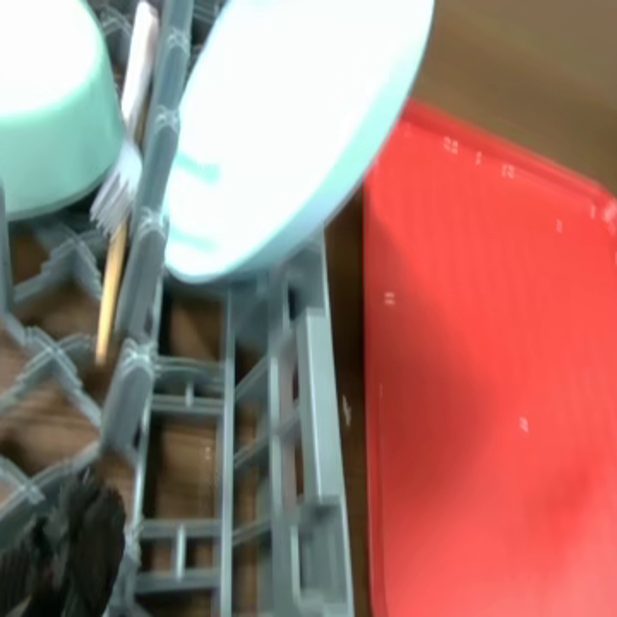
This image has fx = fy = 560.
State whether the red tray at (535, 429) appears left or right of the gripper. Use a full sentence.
The side of the gripper that the red tray is on is the right.
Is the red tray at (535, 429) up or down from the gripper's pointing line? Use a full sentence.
In gripper coordinates, the vertical direction toward the red tray at (535, 429) is down.
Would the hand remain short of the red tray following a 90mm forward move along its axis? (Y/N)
Y.
